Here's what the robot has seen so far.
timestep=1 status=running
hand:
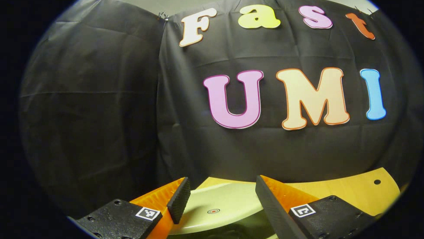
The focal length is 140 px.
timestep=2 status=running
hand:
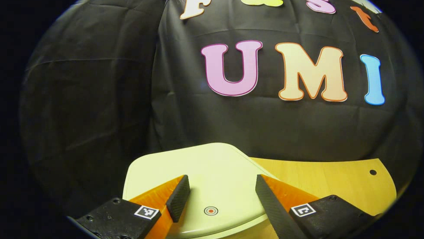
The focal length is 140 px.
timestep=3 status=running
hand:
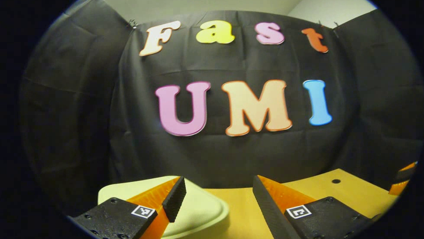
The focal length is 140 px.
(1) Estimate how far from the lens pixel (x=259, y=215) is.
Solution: 14.7 inches
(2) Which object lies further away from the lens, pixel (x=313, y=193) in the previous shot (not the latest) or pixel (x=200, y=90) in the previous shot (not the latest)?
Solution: Pixel (x=200, y=90) in the previous shot (not the latest)
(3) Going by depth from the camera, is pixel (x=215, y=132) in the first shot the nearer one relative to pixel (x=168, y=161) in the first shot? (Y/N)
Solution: Y
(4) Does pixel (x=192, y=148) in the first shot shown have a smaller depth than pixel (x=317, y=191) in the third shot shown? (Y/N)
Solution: N
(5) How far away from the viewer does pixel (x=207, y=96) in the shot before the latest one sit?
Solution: 26.1 inches
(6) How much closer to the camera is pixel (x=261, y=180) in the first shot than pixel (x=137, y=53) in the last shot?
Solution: 22.8 inches
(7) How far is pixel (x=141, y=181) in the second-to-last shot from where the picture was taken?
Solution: 6.3 inches
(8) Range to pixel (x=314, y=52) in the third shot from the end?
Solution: 16.6 inches
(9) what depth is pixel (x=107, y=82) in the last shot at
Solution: 24.2 inches
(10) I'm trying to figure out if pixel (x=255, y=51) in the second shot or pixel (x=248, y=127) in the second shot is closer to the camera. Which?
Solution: Pixel (x=255, y=51) in the second shot
